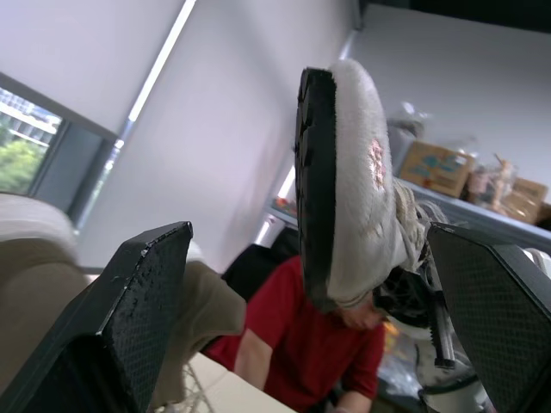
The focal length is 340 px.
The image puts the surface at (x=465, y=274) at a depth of 8.4 cm.
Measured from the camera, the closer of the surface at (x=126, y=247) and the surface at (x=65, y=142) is the surface at (x=126, y=247).
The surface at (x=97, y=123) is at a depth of 96.0 cm.
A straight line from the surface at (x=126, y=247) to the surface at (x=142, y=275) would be 1.0 cm long.
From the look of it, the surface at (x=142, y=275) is 7.0 cm from the camera.
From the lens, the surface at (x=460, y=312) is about 8.7 cm away.
